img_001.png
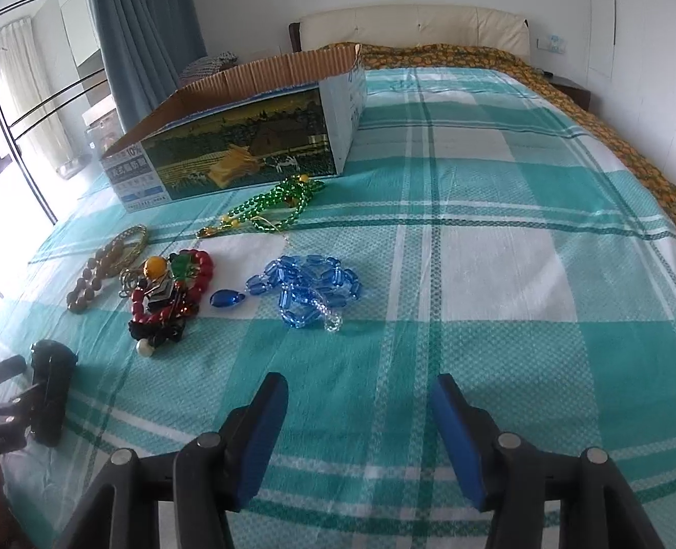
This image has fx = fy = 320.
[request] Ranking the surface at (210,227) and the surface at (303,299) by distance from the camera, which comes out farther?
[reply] the surface at (210,227)
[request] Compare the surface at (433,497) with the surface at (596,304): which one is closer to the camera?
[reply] the surface at (433,497)
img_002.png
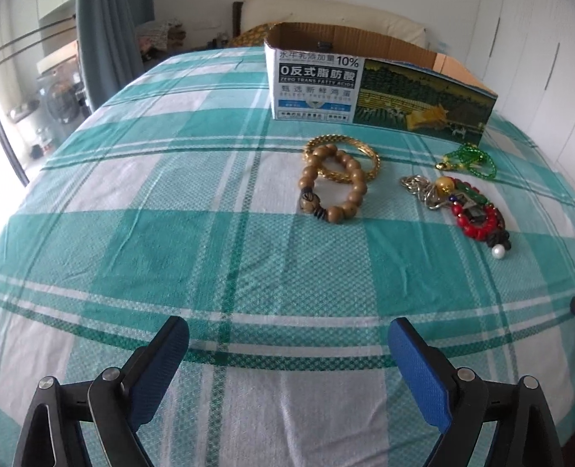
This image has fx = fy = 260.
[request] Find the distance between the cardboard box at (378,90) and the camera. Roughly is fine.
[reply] about 9 inches
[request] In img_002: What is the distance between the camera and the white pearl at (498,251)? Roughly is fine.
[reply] about 6 inches
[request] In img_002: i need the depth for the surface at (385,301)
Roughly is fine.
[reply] about 5 inches
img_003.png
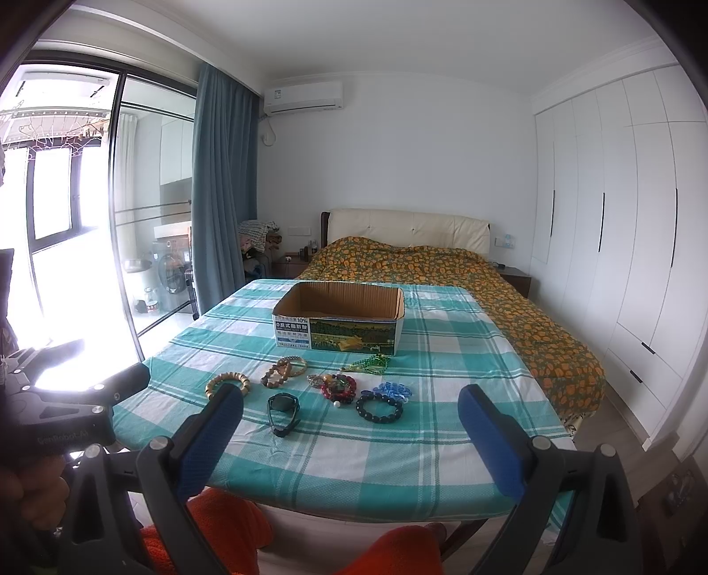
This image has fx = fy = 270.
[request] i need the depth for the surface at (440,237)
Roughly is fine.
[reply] about 99 inches
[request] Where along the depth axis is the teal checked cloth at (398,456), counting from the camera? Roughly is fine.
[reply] about 13 inches
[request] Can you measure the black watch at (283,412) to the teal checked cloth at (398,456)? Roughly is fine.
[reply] about 8 inches
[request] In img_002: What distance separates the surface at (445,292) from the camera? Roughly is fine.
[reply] about 5 inches
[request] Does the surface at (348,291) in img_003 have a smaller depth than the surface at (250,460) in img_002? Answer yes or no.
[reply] no
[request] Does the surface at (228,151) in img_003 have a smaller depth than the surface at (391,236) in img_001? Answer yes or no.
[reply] no
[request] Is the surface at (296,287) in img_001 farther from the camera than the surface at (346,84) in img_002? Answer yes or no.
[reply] no
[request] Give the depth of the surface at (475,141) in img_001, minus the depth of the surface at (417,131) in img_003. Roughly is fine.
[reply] -80 inches
